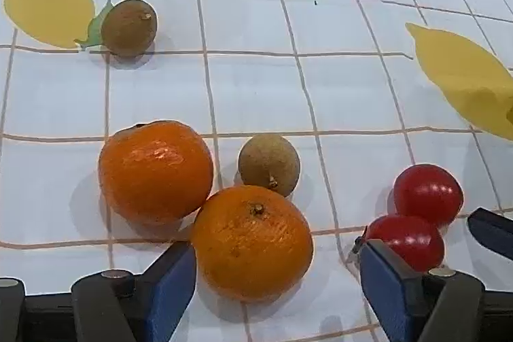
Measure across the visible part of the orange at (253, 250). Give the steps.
Actual size ~ 4.2 cm
Opposite edges: (237, 186), (267, 300)
Size in the image = sqrt((267 - 237)**2 + (300 - 186)**2) = 118 px
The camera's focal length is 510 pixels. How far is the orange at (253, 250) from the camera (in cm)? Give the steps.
Distance from the camera = focal length * actual size / size in the image = 510 * 4.2 / 118 = 18.2 cm
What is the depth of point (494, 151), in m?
0.265
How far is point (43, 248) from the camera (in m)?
0.177
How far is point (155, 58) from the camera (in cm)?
24.1
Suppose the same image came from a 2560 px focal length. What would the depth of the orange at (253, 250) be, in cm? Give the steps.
Distance from the camera = focal length * actual size / size in the image = 2560 * 4.2 / 118 = 91.1 cm
